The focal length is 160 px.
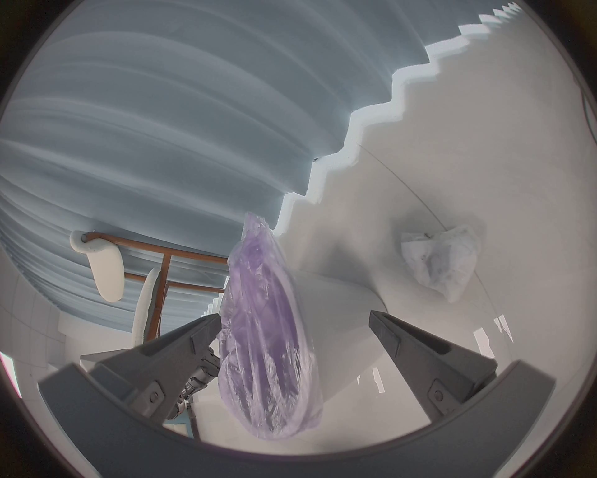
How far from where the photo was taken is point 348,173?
419 millimetres

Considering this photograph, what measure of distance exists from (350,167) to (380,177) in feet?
0.342

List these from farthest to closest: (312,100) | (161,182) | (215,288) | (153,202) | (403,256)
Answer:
(215,288) → (153,202) → (161,182) → (312,100) → (403,256)

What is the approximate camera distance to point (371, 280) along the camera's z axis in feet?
1.011

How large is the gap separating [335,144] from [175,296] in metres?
1.284

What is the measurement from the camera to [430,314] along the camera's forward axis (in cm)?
20.2

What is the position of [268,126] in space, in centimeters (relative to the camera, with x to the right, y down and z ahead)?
(-8.1, -31.1, 38.8)

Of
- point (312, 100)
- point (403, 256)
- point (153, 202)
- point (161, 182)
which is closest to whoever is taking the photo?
point (403, 256)

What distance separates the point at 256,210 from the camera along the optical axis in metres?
0.561

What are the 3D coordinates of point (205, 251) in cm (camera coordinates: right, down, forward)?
(-37.7, 5.2, 60.1)

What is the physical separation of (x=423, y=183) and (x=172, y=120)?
550 millimetres

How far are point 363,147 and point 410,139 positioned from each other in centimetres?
13.4

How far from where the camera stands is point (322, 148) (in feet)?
1.410

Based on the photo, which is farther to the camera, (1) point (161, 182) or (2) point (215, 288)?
(2) point (215, 288)

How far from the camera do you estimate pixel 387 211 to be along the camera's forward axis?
1.020ft

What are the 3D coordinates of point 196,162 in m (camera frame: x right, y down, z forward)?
(-0.313, -0.235, 0.417)

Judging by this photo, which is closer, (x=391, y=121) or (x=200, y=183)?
(x=391, y=121)

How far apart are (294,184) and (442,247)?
401 mm

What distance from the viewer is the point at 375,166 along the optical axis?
1.161 feet

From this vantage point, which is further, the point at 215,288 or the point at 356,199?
the point at 215,288

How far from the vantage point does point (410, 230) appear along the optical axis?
10.50 inches

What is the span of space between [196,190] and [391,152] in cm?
54.7

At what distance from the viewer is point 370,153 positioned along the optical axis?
372mm
